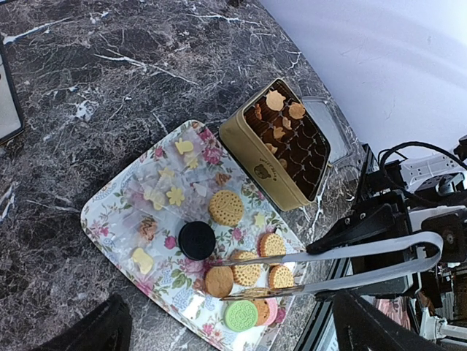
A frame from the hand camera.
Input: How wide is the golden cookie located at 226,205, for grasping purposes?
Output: roughly 4.9 centimeters
